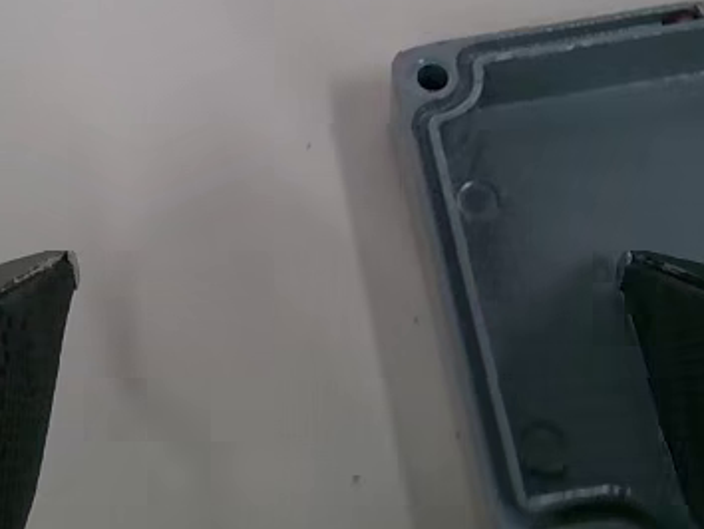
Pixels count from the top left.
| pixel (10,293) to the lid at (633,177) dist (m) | 0.084 |
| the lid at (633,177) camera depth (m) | 0.113 |
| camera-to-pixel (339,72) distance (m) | 0.125 |
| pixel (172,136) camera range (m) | 0.123 |
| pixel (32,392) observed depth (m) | 0.081 |
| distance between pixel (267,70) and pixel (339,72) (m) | 0.012 |
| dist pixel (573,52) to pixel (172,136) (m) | 0.061 |
